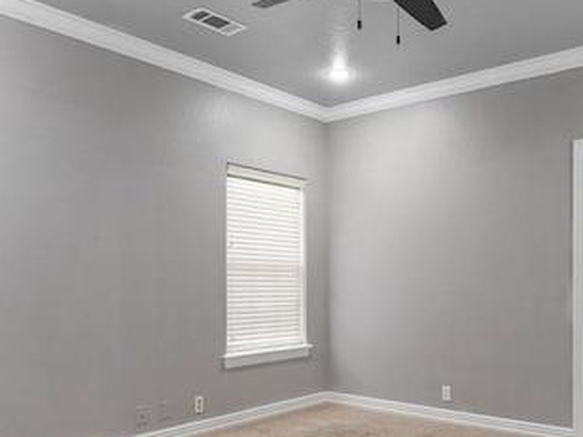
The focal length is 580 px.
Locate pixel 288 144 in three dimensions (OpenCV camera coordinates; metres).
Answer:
(0.00, -0.64, 5.36)

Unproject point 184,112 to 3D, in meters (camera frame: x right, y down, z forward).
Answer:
(-0.77, -0.77, 4.60)

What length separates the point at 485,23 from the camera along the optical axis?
3.75 m

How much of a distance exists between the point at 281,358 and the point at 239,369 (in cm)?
47

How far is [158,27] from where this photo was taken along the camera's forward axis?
13.4 ft

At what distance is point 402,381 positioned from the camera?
4.92 m

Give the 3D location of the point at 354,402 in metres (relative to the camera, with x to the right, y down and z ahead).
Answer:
(0.60, 1.72, 5.22)

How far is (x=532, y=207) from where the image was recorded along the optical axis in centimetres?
427

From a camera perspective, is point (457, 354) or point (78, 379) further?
point (457, 354)

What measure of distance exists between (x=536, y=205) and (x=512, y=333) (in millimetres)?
1009

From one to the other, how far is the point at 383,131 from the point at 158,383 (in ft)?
9.45

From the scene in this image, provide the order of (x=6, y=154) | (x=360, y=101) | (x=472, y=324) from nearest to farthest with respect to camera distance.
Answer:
(x=6, y=154)
(x=472, y=324)
(x=360, y=101)

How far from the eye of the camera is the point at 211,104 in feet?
15.7

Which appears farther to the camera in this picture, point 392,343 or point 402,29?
point 392,343

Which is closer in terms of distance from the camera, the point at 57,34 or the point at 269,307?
the point at 57,34

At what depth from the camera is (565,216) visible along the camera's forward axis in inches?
161

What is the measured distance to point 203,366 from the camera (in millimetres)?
4475

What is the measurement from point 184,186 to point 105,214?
2.21ft

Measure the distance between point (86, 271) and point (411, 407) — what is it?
283cm

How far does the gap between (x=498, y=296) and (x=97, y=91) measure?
323cm

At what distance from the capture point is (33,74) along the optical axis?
12.6 feet

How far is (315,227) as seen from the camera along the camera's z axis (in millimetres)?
5546

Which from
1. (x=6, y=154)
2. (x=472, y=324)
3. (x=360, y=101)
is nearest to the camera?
(x=6, y=154)
